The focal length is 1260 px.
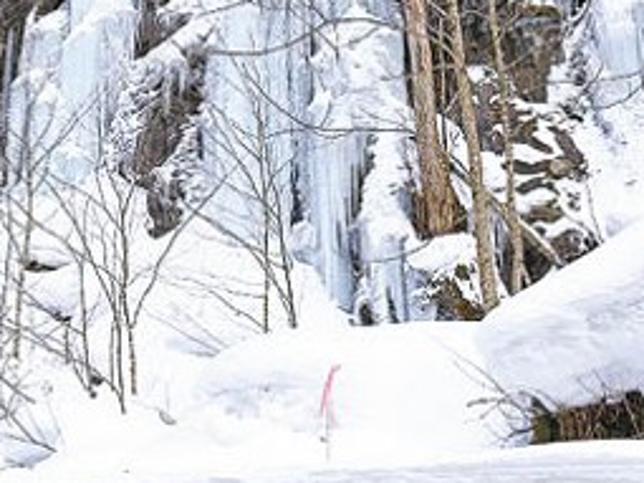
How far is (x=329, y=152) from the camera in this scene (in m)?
15.4

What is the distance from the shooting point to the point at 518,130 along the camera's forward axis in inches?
650

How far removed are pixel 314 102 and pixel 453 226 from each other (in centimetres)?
254

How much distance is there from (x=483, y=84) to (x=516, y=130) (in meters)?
0.88

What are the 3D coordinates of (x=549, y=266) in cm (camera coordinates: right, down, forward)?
(264, 28, 1516)

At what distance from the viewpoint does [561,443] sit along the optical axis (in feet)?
16.2

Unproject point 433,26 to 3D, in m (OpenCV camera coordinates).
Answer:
(1.40, -2.72, 15.98)

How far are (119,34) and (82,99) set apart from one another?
3.78ft

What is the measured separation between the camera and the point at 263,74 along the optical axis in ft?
52.2

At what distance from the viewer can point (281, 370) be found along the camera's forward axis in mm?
6603

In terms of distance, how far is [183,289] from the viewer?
14.1 m

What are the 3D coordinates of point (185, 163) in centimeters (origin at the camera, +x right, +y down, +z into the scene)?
(-181, -104, 1667)

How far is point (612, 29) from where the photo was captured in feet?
58.0

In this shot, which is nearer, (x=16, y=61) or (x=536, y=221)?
(x=536, y=221)

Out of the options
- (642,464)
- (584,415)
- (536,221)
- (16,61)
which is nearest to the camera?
(642,464)

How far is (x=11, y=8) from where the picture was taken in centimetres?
1900

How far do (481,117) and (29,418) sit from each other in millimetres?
9624

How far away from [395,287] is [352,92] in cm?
283

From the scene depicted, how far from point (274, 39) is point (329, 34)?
0.76m

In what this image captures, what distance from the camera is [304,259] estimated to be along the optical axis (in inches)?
606

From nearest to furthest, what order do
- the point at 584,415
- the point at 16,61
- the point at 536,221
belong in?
the point at 584,415, the point at 536,221, the point at 16,61

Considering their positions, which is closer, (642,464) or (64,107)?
(642,464)

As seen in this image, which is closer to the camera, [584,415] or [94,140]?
[584,415]
